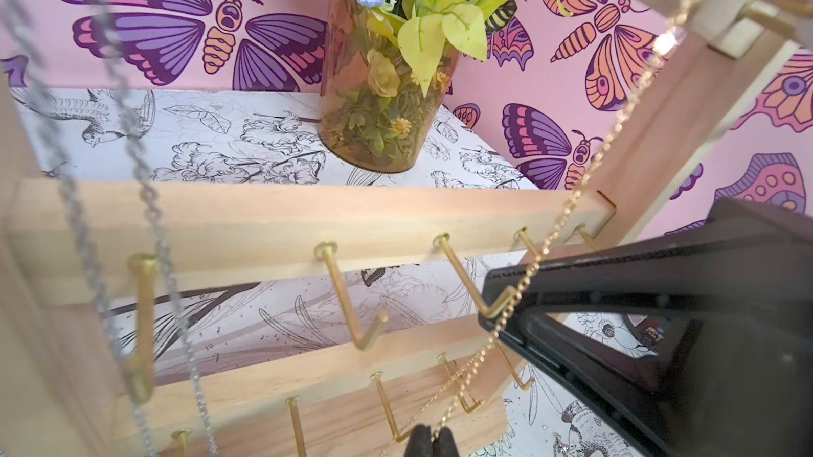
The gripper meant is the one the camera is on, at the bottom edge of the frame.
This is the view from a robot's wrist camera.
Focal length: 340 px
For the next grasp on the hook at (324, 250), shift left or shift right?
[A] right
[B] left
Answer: [B]
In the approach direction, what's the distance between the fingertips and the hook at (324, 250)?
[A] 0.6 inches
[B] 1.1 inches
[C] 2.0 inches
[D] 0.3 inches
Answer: [B]
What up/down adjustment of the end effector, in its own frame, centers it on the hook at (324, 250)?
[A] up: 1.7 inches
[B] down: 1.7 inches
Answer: [A]
